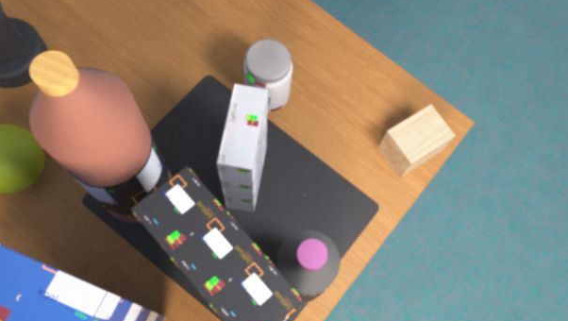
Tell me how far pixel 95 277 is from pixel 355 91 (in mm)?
413

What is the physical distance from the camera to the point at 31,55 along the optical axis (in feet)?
2.416

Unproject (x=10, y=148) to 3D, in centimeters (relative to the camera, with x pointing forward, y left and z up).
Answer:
(65.4, 30.8, 1.3)

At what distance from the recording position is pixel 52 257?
2.254 feet

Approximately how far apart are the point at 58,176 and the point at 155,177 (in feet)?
0.581

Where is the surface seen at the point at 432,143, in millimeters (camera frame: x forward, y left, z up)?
(690, -187, 22)

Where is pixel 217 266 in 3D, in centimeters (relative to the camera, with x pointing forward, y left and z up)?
(46.8, 5.5, -8.8)

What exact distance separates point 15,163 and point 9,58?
156 millimetres

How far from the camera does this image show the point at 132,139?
0.509m

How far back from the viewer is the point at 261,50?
0.682 meters

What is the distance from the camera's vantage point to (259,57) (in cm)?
67.9

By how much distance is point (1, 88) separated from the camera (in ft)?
2.485

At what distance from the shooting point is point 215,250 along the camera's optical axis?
0.472 m

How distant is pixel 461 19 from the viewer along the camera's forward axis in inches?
62.61

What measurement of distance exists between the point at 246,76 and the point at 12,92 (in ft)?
1.035

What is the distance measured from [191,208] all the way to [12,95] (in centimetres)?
40.5

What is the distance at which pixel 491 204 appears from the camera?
4.612ft

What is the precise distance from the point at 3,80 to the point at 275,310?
0.498 m
